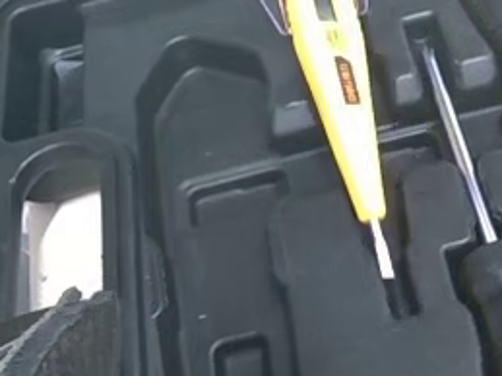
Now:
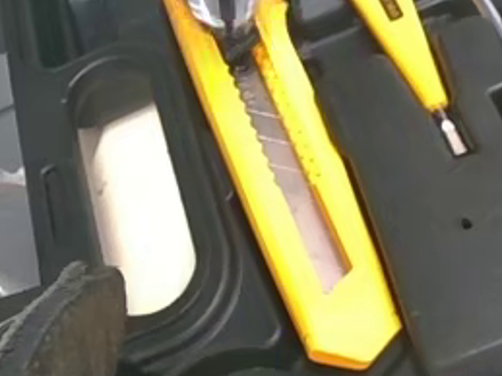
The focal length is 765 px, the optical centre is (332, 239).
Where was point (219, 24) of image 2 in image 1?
moved
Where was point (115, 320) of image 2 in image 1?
on the gripper
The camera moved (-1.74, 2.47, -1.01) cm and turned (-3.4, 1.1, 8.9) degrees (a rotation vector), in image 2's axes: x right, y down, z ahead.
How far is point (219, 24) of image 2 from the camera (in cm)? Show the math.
Match in image 1: it moved, so can't triangulate
Depth by eye ≈ 17.8 cm
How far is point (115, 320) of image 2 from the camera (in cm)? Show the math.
Match in image 1: it moves with the camera, so can't triangulate
Depth by eye ≈ 10.0 cm
